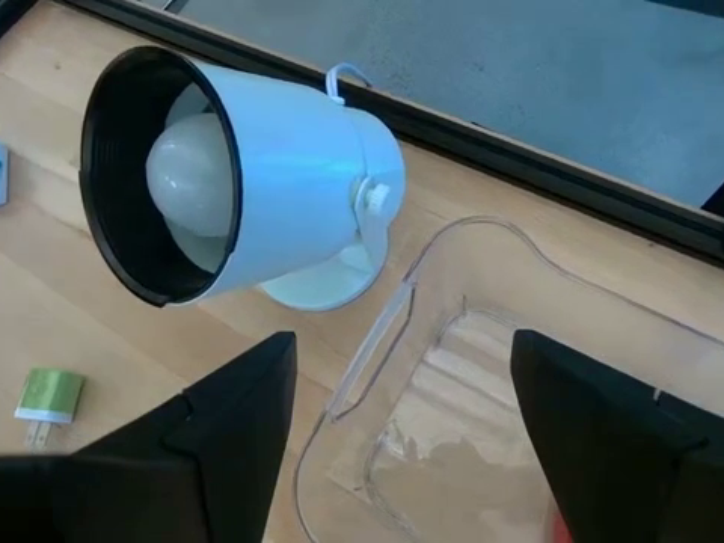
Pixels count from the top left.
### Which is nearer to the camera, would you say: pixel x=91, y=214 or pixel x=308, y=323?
Pretty sure it's pixel x=91, y=214.

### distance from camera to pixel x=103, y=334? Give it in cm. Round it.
37 centimetres, roughly.

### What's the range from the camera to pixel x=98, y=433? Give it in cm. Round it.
I'd say 34 centimetres.

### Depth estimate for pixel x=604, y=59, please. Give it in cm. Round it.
140 centimetres, roughly.

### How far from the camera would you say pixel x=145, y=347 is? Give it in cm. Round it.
That's 36 centimetres.

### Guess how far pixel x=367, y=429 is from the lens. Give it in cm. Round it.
It's roughly 31 centimetres from the lens.

